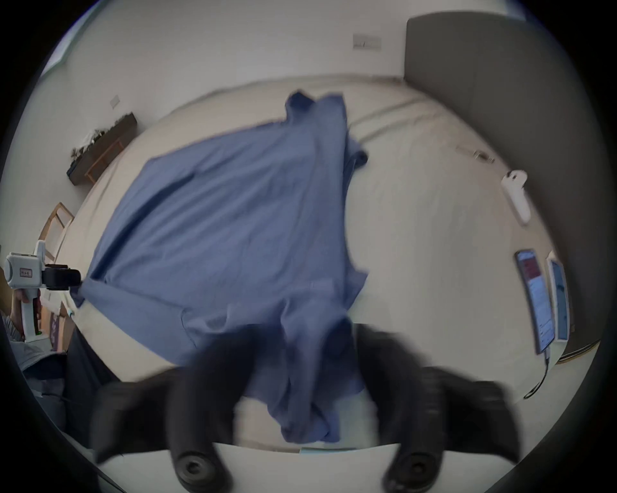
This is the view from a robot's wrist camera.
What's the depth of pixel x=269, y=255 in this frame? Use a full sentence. Pixel x=269, y=255 is at a depth of 19.5 cm.
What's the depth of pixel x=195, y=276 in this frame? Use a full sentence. Pixel x=195, y=276 is at a depth of 18.0 cm.
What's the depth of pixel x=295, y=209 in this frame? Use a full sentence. Pixel x=295, y=209 is at a depth of 22.5 cm.
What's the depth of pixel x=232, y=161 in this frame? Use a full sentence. Pixel x=232, y=161 is at a depth of 29.8 cm.
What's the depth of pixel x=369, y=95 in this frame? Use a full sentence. Pixel x=369, y=95 is at a depth of 48.7 cm.
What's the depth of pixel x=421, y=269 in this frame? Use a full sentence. Pixel x=421, y=269 is at a depth of 17.4 cm.
